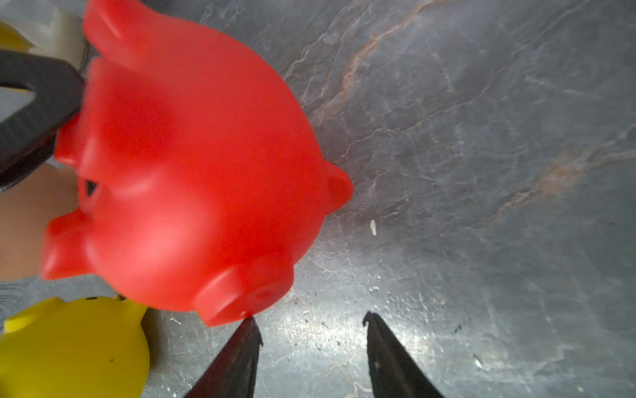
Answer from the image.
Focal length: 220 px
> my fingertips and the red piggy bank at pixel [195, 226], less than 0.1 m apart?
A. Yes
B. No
A
